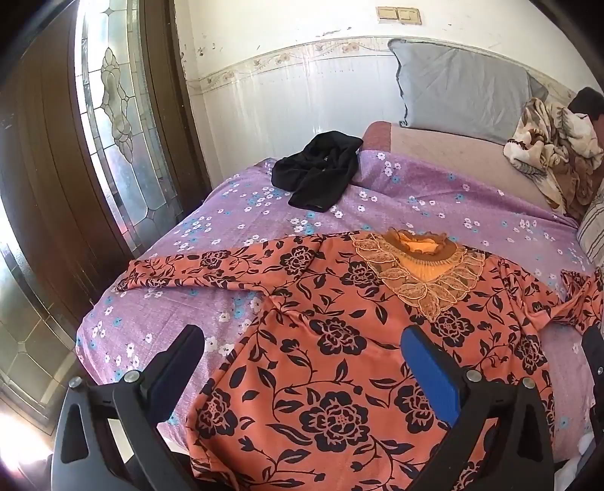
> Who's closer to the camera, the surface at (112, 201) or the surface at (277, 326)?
The surface at (277, 326).
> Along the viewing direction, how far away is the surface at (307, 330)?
About 309 mm.
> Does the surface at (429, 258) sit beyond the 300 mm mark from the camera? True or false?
True.
